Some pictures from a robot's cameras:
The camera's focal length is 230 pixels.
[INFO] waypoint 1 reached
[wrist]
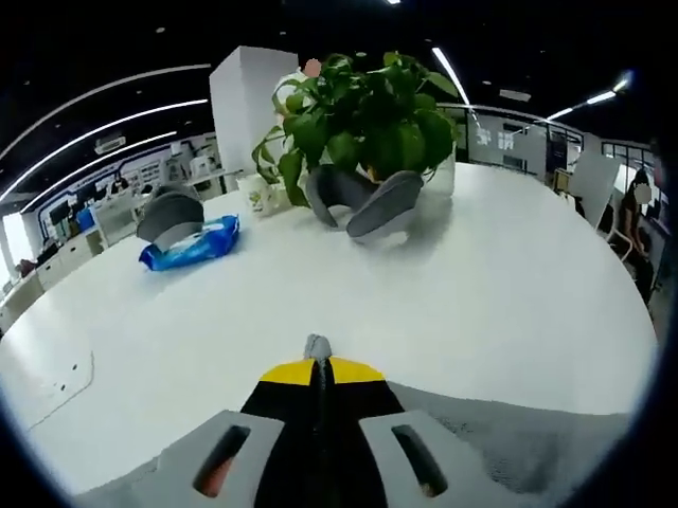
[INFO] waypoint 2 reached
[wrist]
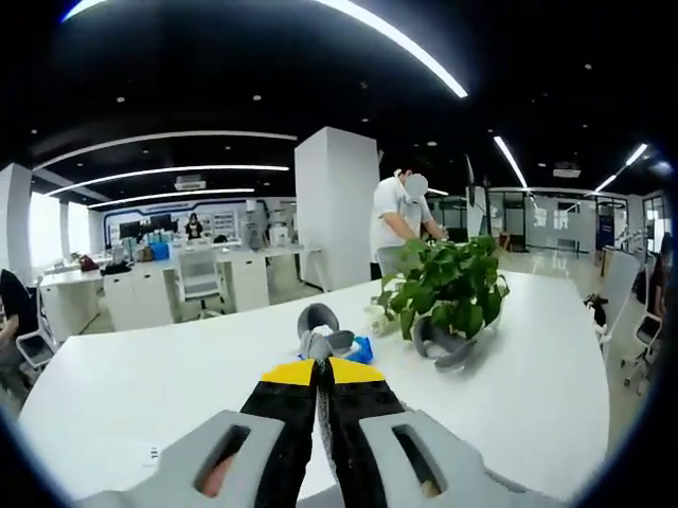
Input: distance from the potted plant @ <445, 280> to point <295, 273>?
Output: 431.1cm
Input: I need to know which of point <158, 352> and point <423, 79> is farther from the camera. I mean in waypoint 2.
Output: Point <423, 79>
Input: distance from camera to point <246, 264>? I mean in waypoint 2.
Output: 242.6cm
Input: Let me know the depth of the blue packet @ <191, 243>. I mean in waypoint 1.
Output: 26.6cm
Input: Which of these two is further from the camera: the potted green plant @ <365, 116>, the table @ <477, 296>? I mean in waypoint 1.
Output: The potted green plant
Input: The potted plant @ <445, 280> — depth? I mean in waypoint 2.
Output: 47.9cm
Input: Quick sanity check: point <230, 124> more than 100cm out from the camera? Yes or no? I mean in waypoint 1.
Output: Yes
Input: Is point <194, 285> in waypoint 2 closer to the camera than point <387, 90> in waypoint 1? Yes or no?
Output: No
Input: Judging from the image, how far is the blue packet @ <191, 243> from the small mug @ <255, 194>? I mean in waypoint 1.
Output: 16.7cm
